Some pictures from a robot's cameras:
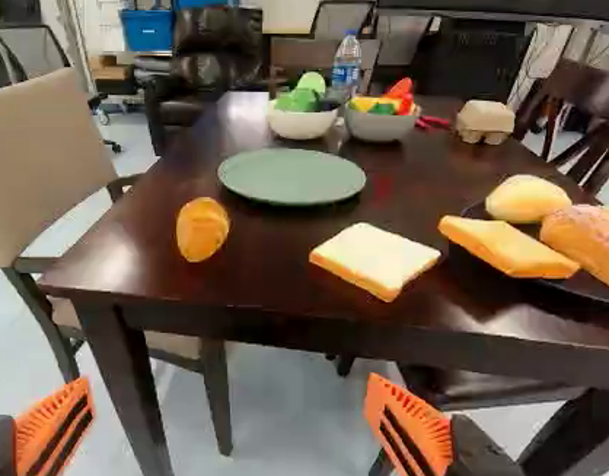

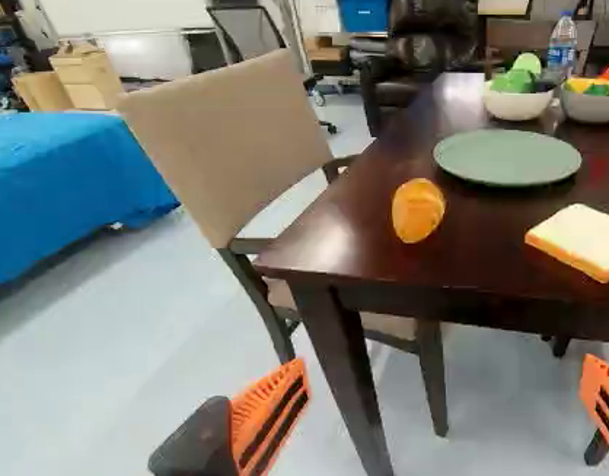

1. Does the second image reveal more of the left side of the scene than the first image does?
Yes.
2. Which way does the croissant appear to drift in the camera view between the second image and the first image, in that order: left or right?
Left.
